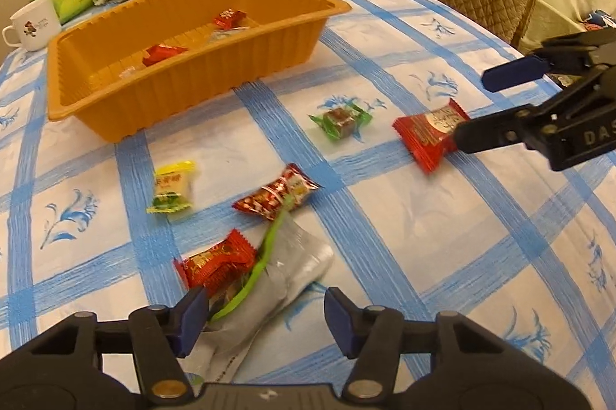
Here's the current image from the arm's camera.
Which horizontal direction does the red peanut pack take toward the yellow candy at <170, 190> in this image, right or left?
Answer:
left
I need the silver pouch at the large red snack. Do I move it left or right in the picture?
Answer:
right
Is the yellow candy at <170, 190> too wide for gripper fingers that max out at 7 centimeters?
Answer:
no
the move from the green candy at <340, 122> to the orange tray at <204, 93> in camera left/right, up/down, forward/back? I need it in centimeters. A rough figure will do.
Answer:
left by 11 / up by 4 / forward by 4
Which direction in the image, down or up, should the small red candy at <218, 265> be moved toward the orange tray at <204, 93>?
Answer:
up
Which direction, right or left, gets the small red candy at <218, 265> over to the green candy at <340, 122>?
Answer:
right
Which vertical direction in the image is the orange tray at <204, 93> from the red peanut pack? Answer up or down.
Answer:
up
The red peanut pack remains still. In the picture, must the large red snack travel down or up to get to it?
Answer:
down
